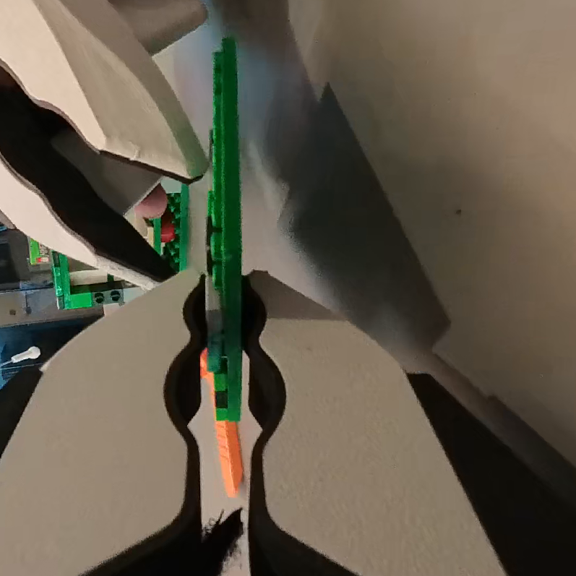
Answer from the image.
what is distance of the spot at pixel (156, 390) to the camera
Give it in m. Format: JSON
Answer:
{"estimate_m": 0.089}
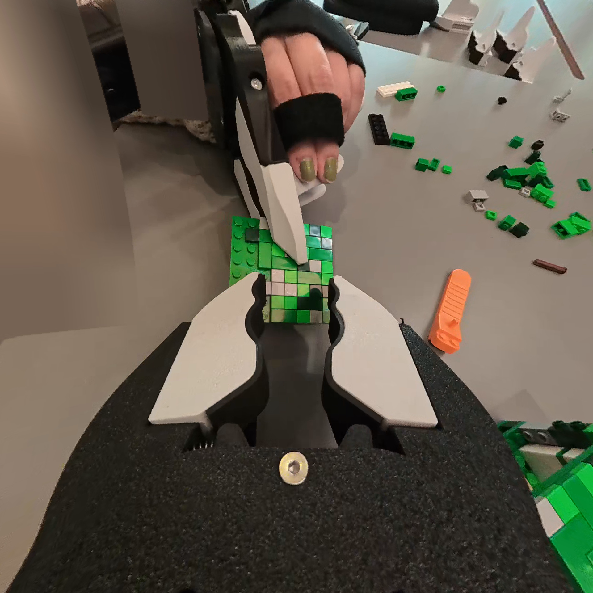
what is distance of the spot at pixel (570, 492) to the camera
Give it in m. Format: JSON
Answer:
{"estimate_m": 0.086}
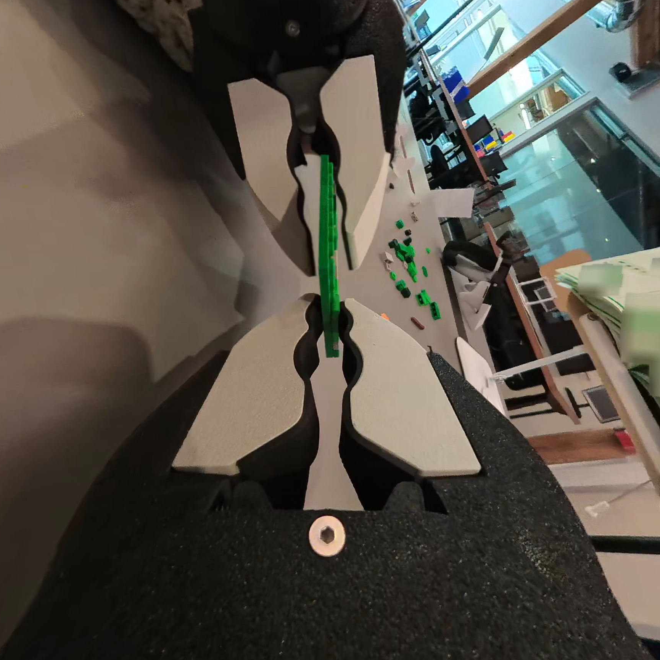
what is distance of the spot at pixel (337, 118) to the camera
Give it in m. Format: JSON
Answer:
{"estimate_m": 0.136}
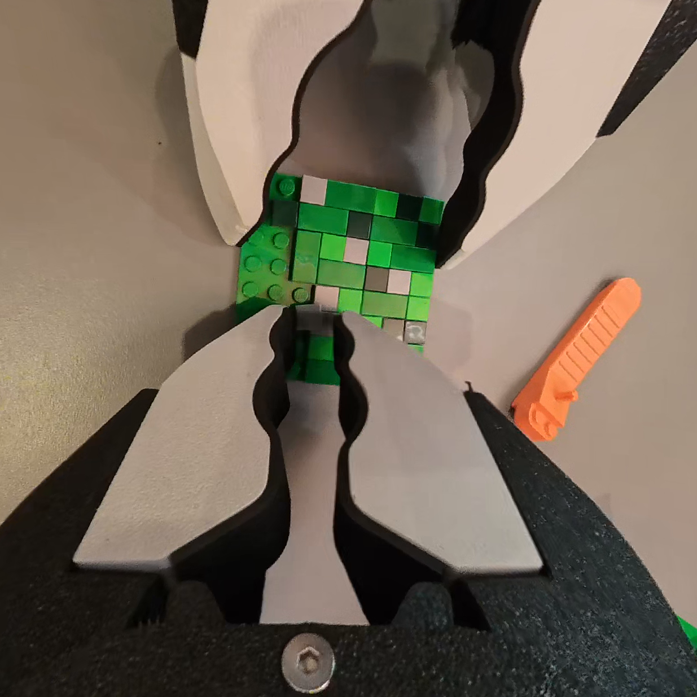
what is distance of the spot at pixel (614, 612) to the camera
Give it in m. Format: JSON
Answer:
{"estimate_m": 0.061}
